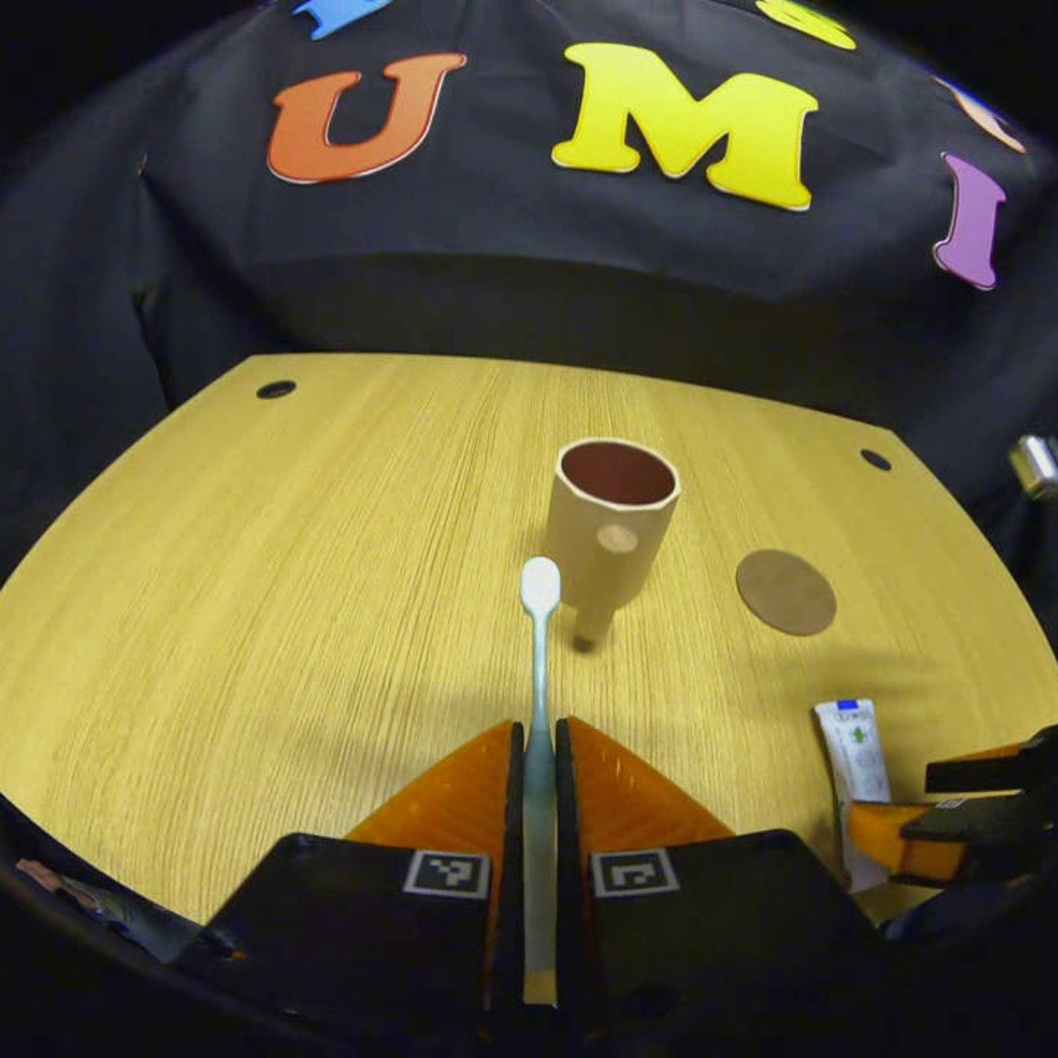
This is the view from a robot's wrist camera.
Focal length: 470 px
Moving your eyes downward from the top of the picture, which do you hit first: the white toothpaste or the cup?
the cup
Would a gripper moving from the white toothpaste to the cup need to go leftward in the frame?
yes
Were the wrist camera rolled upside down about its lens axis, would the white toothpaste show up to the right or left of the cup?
left
